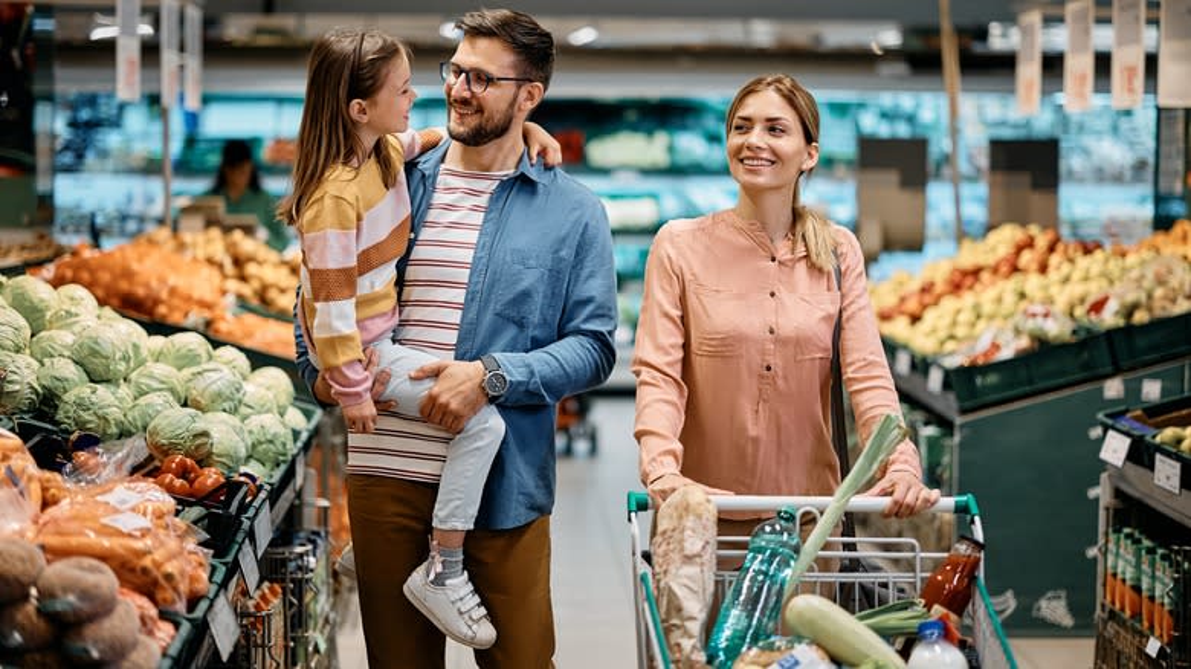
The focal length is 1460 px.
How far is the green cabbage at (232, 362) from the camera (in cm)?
446.9
